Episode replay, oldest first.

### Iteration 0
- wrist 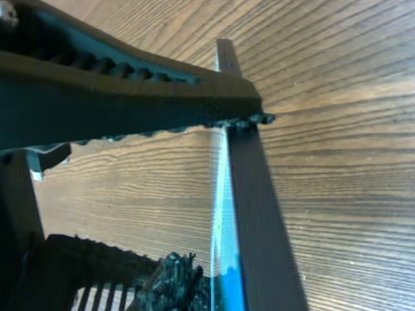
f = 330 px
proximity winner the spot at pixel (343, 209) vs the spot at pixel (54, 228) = The spot at pixel (343, 209).
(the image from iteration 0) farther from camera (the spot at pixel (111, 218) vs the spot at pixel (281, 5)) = The spot at pixel (111, 218).

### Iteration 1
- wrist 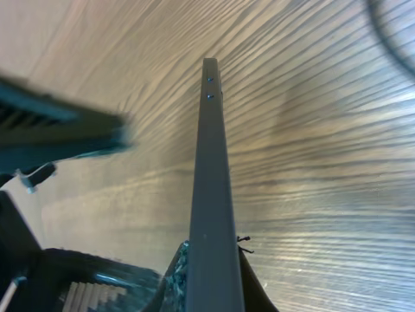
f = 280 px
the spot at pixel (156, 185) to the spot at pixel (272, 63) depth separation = 14.2 centimetres.
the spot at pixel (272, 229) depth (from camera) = 25.2 centimetres.
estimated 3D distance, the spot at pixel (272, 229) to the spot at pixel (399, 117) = 13.5 centimetres.

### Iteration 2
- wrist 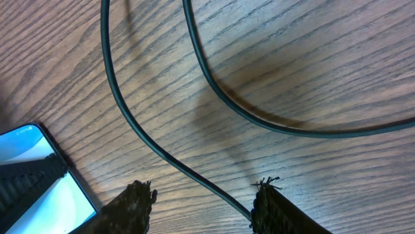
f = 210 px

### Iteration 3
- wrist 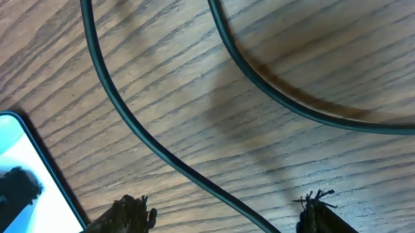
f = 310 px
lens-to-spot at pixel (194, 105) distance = 16.4 centimetres.
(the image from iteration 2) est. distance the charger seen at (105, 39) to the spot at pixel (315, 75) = 14.0 centimetres.
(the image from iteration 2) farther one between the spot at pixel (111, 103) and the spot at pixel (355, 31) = The spot at pixel (111, 103).
